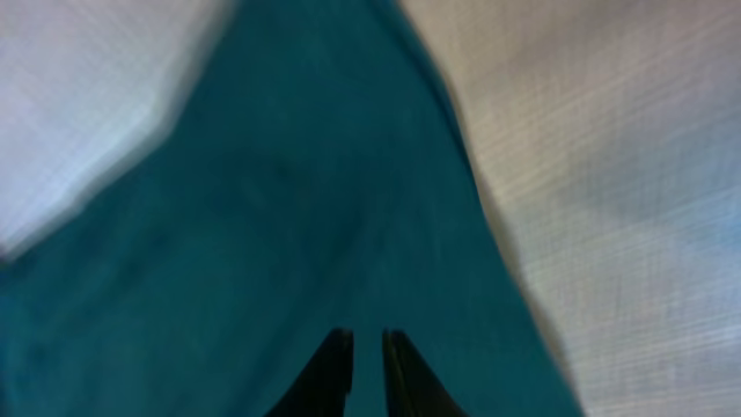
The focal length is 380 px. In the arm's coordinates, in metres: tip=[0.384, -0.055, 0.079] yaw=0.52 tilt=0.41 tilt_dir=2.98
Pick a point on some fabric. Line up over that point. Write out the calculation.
Fabric: at (292, 226)
Where the gripper would land: (428, 249)
Error right in the picture ~ -0.075 m
Error up in the picture ~ 0.005 m
Picture right, in the arm's axes = (cos(yaw), sin(yaw)) = (cos(0.52), sin(0.52)) = (0.868, 0.497)
Picture up, in the arm's axes = (-sin(yaw), cos(yaw)) = (-0.497, 0.868)
Move = error right * picture right + error up * picture up = -0.075 * (0.868, 0.497) + 0.005 * (-0.497, 0.868) = (-0.068, -0.033) m
Target = tip + move = (0.384, -0.055) + (-0.068, -0.033) = (0.316, -0.088) m
Distance to move = sqrt((-0.068)**2 + (-0.033)**2) = 0.076 m
Lined up before the move (within 0.02 m)? 0.076 >= 0.02, so no
